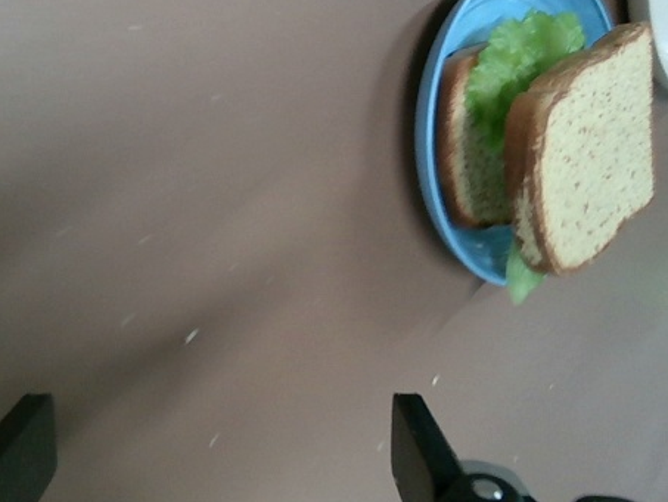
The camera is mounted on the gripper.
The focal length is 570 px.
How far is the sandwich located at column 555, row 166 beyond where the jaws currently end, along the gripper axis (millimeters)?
125 millimeters.

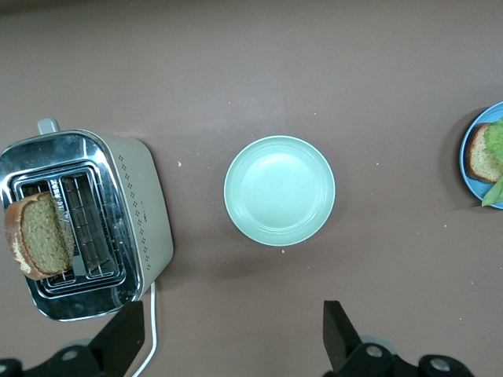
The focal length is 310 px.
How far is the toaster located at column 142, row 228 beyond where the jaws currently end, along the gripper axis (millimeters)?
264 millimeters.

